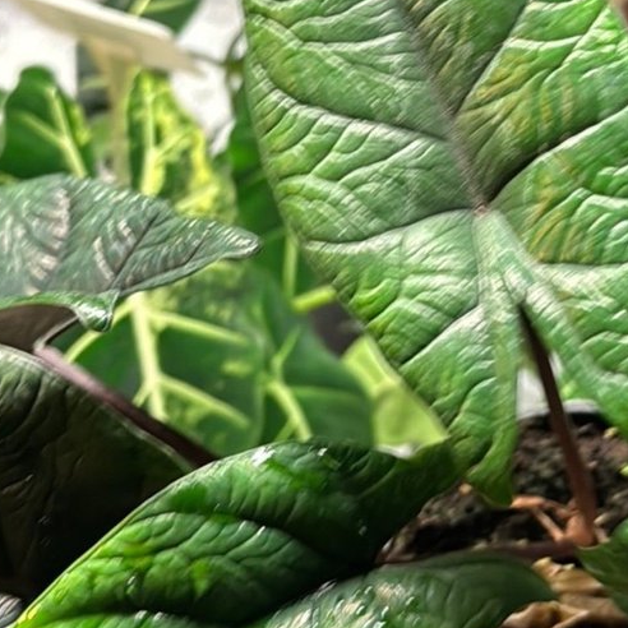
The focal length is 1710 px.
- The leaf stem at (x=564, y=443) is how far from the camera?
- I'd estimate 13.4 inches.
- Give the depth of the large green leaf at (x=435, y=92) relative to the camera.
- About 12.6 inches from the camera.
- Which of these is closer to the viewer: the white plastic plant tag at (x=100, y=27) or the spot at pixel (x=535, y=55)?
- The spot at pixel (x=535, y=55) is in front.
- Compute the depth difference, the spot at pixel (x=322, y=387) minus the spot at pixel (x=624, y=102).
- Roughly 5.9 inches farther from the camera.
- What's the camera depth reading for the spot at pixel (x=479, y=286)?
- The camera is 12.2 inches from the spot at pixel (x=479, y=286).
